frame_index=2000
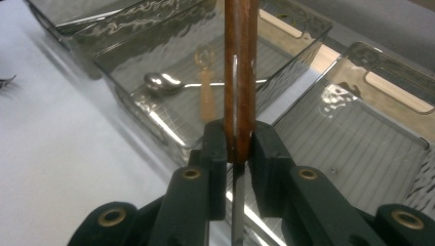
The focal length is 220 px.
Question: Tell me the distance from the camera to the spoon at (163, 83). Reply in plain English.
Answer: The camera is 29.3 centimetres from the spoon at (163, 83).

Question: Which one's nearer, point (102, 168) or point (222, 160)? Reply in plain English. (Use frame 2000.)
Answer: It looks like point (222, 160) is nearer.

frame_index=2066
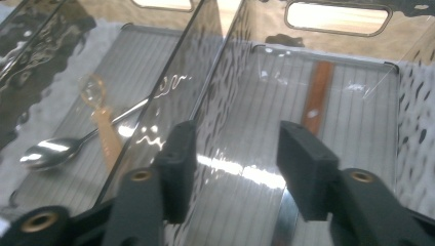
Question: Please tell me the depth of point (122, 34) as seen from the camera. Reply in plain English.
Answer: 30.4 centimetres.

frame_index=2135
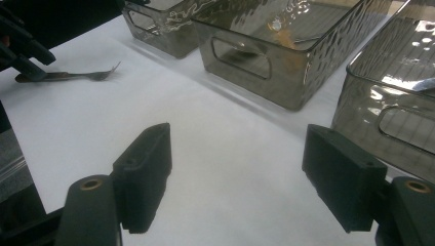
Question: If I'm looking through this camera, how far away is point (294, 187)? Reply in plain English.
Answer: It's about 19.1 centimetres away.

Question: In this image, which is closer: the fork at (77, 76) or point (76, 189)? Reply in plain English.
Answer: Point (76, 189), by the look of it.

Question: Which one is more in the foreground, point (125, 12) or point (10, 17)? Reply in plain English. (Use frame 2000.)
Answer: The nearer one is point (125, 12).

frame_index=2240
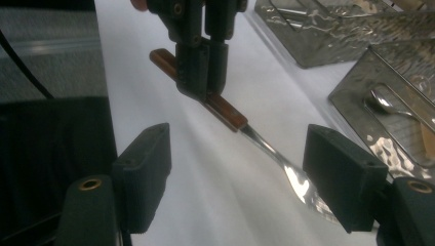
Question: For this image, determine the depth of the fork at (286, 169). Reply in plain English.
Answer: About 20.4 centimetres.

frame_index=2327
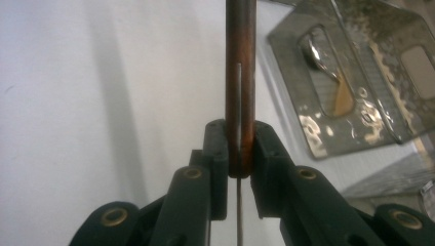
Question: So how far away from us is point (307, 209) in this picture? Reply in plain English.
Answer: Its depth is about 5.6 centimetres.

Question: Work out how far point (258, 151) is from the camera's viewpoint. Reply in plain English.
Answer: 8.2 centimetres from the camera.

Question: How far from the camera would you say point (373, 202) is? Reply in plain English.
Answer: Maybe 17.8 centimetres.

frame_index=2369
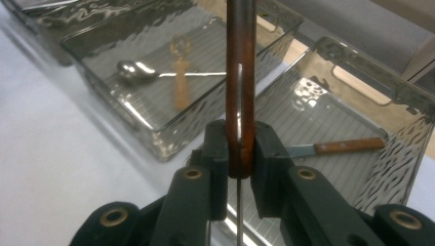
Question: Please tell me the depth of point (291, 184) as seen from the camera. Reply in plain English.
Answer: Approximately 6.7 centimetres.

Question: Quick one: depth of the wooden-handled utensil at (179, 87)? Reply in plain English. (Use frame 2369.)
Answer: Depth: 29.7 centimetres.

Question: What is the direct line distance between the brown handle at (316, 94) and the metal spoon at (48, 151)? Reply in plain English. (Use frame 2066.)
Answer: approx 27.0 centimetres

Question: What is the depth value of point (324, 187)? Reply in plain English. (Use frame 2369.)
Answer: The depth is 6.3 centimetres.

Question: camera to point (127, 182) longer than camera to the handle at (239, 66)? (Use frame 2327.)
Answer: Yes.

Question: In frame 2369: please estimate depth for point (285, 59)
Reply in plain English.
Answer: It's about 36.8 centimetres away.

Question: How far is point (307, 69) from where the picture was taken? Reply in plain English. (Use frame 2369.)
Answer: About 33.7 centimetres.

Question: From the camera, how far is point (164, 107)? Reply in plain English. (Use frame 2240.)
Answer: 22.4 centimetres.

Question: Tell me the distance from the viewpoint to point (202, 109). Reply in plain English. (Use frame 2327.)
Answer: It's about 17.9 centimetres away.

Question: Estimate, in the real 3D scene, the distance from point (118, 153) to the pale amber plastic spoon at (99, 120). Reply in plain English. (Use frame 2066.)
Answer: ~4.7 centimetres

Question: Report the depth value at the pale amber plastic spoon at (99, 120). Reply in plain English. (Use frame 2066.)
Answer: Around 23.6 centimetres.

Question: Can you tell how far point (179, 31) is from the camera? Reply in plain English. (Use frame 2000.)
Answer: Roughly 30.5 centimetres.

